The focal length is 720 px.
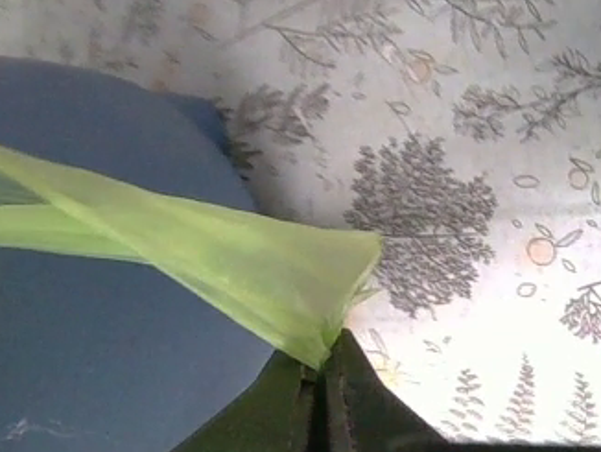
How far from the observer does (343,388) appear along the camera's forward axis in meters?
0.104

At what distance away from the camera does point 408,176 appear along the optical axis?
0.252 m

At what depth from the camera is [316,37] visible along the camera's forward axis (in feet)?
0.877

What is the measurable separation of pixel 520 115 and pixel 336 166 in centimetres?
7.2

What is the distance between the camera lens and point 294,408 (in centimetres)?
9.7

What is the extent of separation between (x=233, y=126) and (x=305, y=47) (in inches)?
1.86

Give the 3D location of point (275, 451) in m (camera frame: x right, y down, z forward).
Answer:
(-0.003, 0.026, 0.082)

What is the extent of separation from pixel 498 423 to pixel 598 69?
4.75 inches

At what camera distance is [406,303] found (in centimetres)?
25.9

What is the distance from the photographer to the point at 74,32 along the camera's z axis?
0.351m

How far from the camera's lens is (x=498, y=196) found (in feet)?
0.766

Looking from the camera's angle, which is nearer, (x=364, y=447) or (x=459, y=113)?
(x=364, y=447)

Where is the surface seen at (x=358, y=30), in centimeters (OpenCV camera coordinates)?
(2.1, -6.9, 25.7)

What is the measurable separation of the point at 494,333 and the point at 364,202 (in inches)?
2.60

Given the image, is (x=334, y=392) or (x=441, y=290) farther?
(x=441, y=290)

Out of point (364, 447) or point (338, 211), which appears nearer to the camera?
point (364, 447)

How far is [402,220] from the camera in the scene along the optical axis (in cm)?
25.5

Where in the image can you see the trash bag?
(188, 249)
